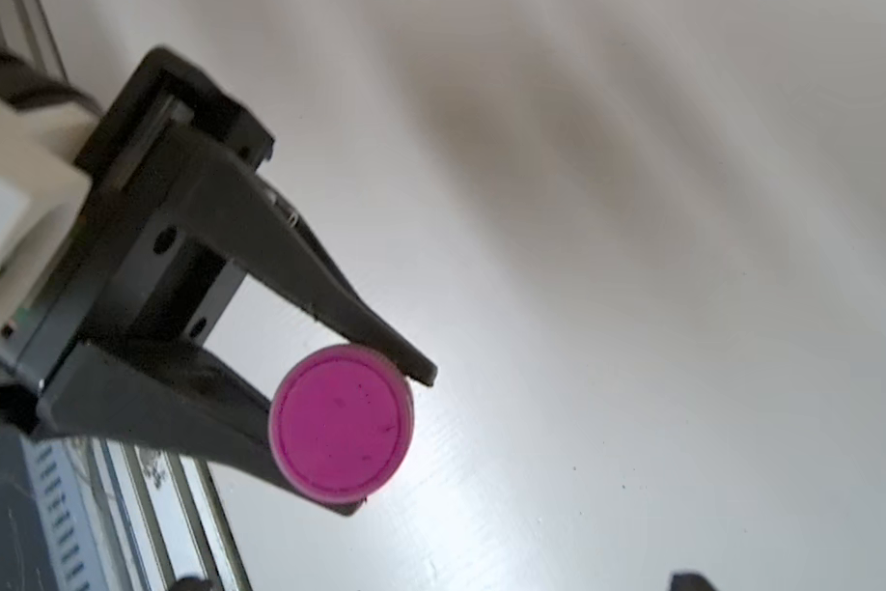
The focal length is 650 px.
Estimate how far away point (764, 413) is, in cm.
28.1
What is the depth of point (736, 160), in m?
0.30
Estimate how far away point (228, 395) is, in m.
0.18
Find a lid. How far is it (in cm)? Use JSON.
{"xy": [342, 424], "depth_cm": 15.9}
